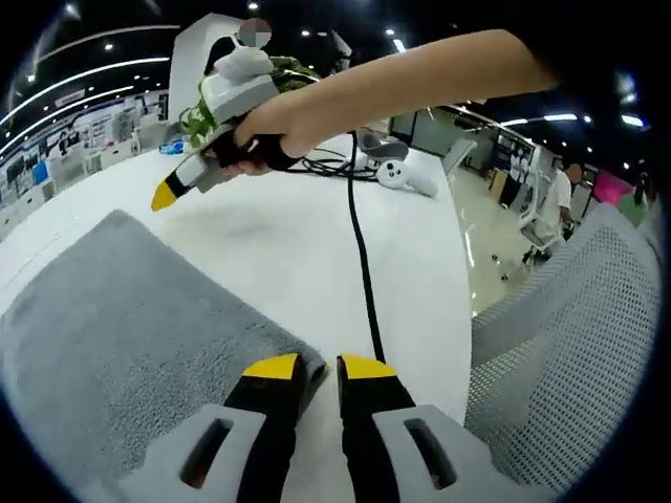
The distance between the lens and the spot at (462,220) is 2762 mm.
The depth of the spot at (476,240) minus the depth of the spot at (230,127) comes out to 2191 mm.
The spot at (230,127) lies at a distance from the spot at (462,220) of about 3314 mm.
The spot at (238,97) has a depth from the camera of 155 mm.
Along the camera's viewing axis, the spot at (208,217) is 254 mm out.
